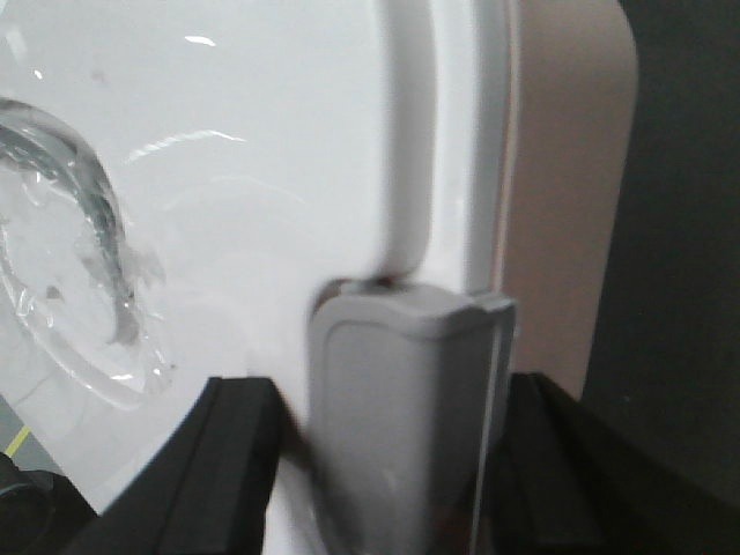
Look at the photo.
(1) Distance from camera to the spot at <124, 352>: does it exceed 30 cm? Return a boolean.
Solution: false
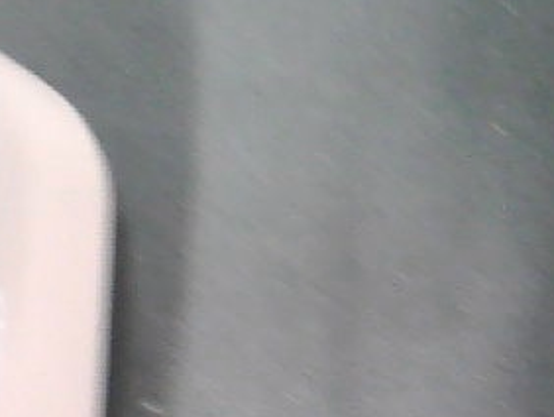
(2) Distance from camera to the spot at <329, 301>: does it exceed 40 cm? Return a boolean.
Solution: false
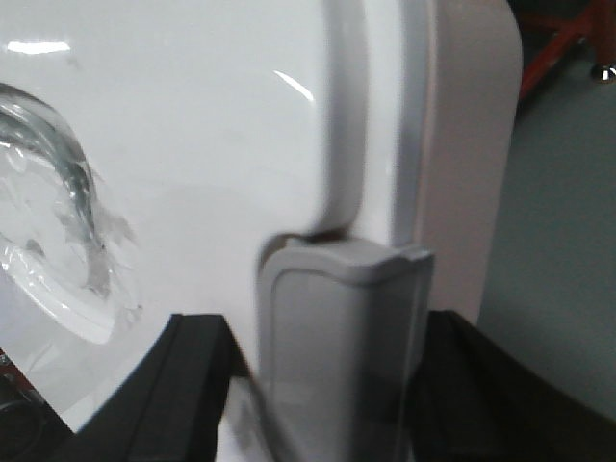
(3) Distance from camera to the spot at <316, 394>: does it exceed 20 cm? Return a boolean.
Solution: false
